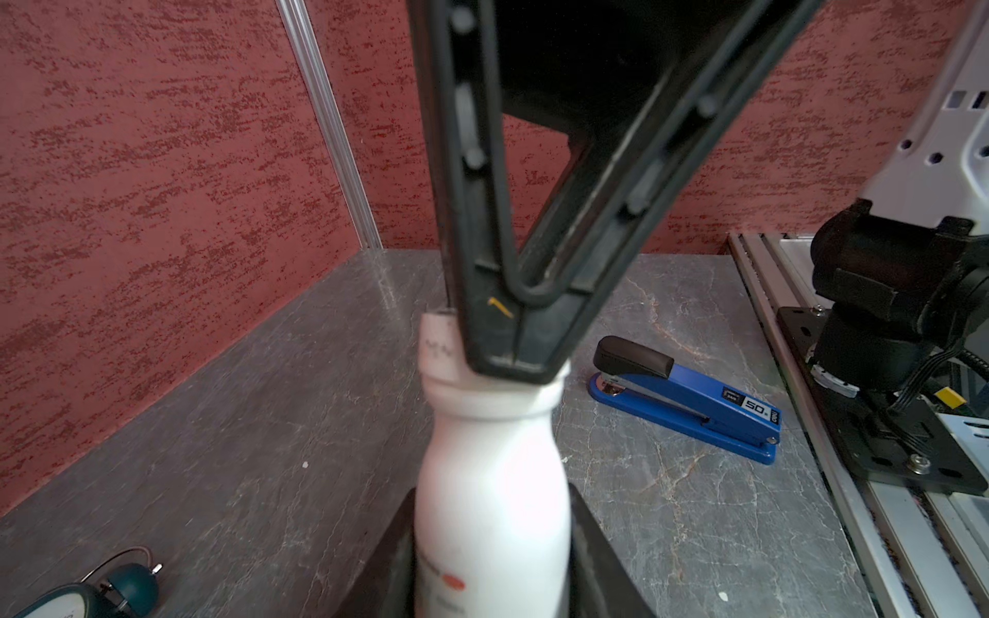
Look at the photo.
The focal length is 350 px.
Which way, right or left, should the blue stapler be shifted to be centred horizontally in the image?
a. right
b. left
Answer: b
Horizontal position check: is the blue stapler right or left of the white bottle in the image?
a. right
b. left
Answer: a
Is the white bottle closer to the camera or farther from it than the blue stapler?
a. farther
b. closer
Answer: b
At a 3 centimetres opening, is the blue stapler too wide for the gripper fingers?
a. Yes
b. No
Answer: a
